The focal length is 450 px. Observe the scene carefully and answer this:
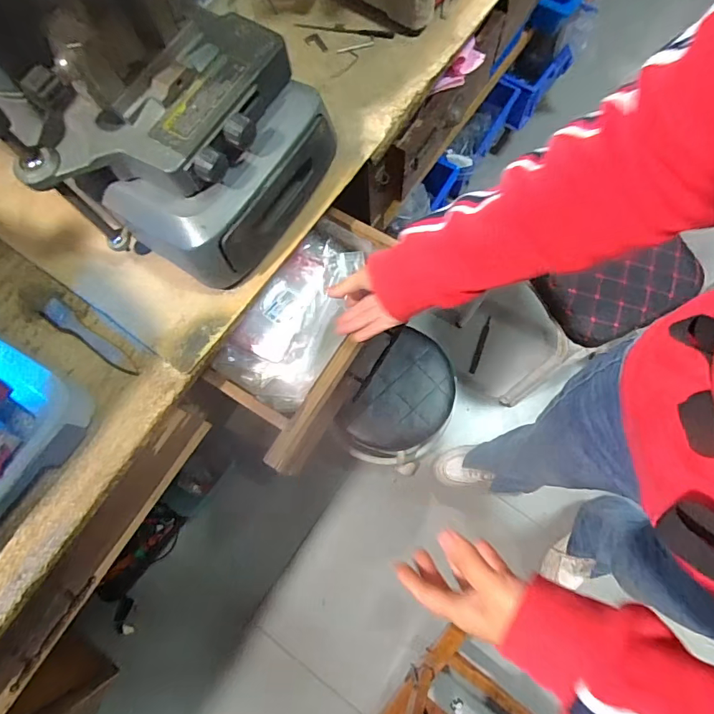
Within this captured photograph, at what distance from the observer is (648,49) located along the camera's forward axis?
1.655 meters

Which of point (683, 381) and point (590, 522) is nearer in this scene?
point (683, 381)

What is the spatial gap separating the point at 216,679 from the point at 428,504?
661mm

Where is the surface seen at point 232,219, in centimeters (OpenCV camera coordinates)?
(-12.0, -13.2, 43.7)

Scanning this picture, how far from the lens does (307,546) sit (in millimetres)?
1174

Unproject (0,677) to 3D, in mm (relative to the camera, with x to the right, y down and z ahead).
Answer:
(-373, 335, 473)

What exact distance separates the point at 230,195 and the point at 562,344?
67.9cm

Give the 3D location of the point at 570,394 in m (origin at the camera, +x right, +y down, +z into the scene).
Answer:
(0.247, 0.043, 0.525)

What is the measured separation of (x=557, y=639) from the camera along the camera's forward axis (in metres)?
0.250

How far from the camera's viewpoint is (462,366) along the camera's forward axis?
1232 millimetres

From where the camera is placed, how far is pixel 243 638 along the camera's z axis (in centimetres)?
111.8

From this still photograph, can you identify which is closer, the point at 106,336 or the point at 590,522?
the point at 106,336

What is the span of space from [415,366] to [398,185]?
0.416 m

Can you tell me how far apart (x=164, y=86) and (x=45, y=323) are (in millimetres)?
284

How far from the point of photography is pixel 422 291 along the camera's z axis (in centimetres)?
40.8

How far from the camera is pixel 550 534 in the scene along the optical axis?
3.764ft

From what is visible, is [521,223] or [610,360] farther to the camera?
[610,360]

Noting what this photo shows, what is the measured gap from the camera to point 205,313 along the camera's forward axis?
0.495 meters

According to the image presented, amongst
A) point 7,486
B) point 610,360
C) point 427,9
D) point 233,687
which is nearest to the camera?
point 7,486

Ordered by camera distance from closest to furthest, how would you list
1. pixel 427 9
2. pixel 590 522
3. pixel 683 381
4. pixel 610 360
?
pixel 683 381 < pixel 610 360 < pixel 427 9 < pixel 590 522

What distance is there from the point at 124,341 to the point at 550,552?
104.5 centimetres

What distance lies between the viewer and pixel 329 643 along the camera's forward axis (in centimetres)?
113.0

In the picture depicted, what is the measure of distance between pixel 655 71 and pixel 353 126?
36.7cm
